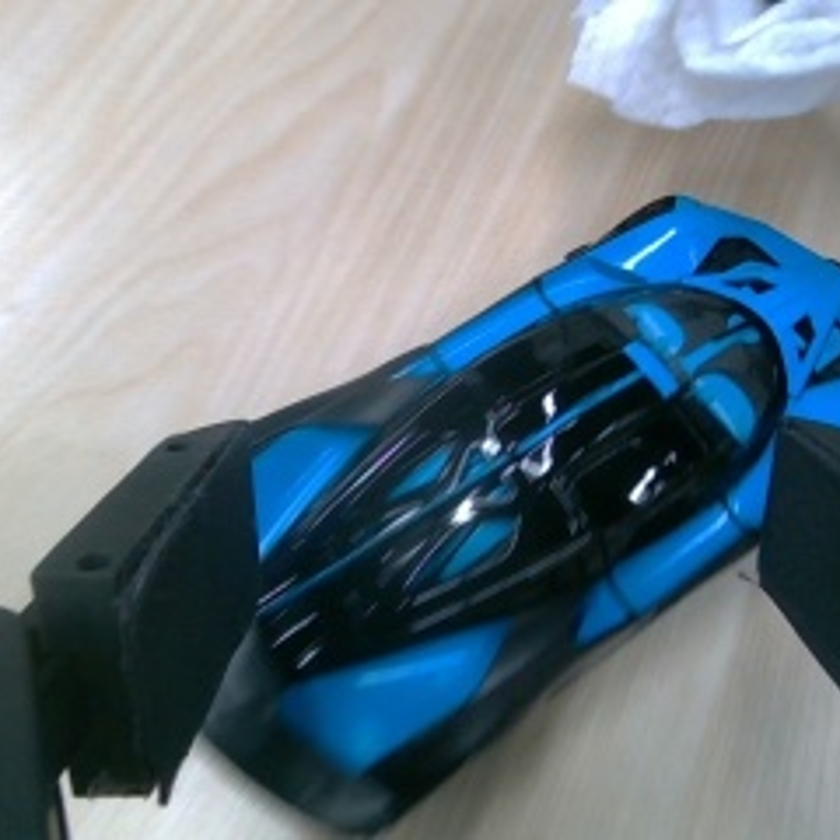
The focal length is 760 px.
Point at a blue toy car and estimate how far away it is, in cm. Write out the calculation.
Location: (512, 488)
Edges: (415, 353), (621, 623)
Span in pixels = sqrt((621 - 415)^2 + (623 - 353)^2) = 340 px
True span ≈ 5.9 cm
Distance = focal length * true span / span in pixels = 760 * 5.9 / 340 = 13.2 cm
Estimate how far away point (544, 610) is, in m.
0.118
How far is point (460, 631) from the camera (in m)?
0.116
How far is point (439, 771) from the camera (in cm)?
11.2
